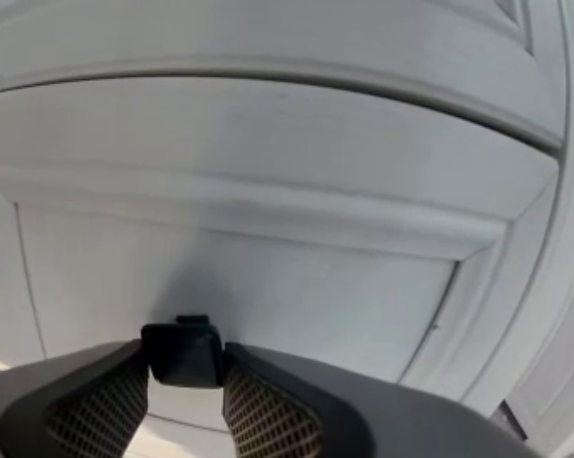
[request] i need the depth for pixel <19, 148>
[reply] Approximately 68 mm.
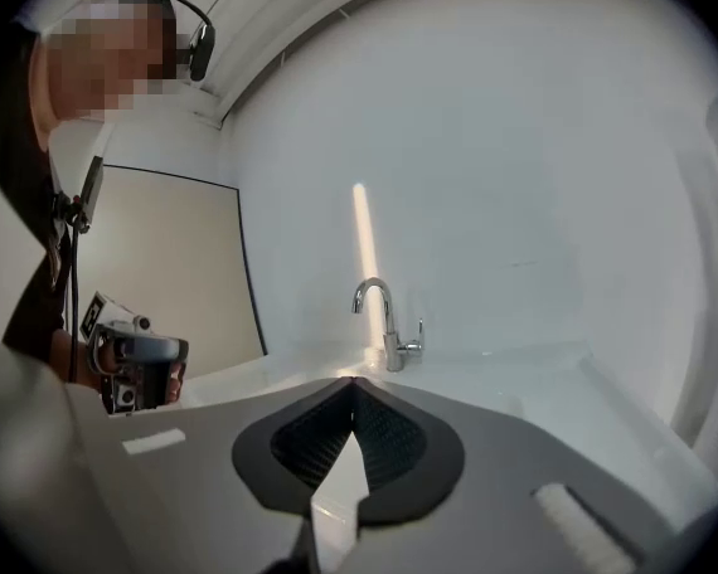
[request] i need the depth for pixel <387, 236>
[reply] Approximately 581 mm.
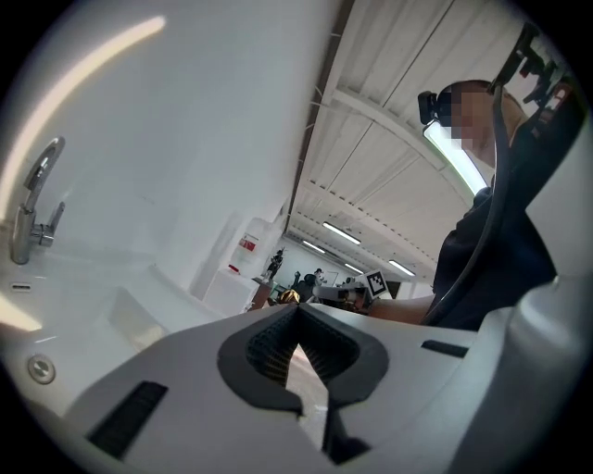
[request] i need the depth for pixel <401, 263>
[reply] Approximately 4428 mm.
